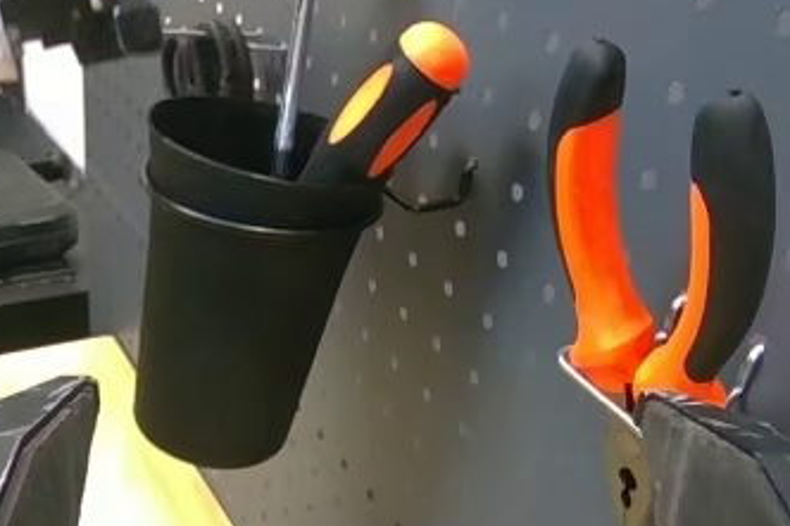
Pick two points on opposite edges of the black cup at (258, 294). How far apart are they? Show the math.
Physical span ≈ 13.0 cm
Edge pixels: (250, 464), (267, 108)
Span in pixels = √((267 − 250)² + (464 − 108)²) = 356 px
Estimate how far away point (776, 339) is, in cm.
23.4
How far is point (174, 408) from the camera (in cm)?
33.6
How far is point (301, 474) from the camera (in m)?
0.50
